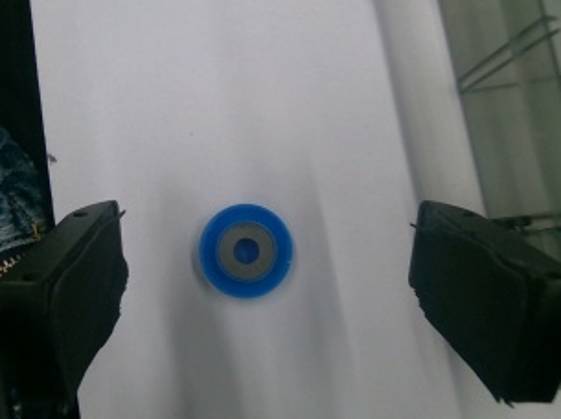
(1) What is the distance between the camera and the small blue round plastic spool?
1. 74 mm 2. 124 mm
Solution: 2
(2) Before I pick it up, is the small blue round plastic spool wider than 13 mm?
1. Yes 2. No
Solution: 1
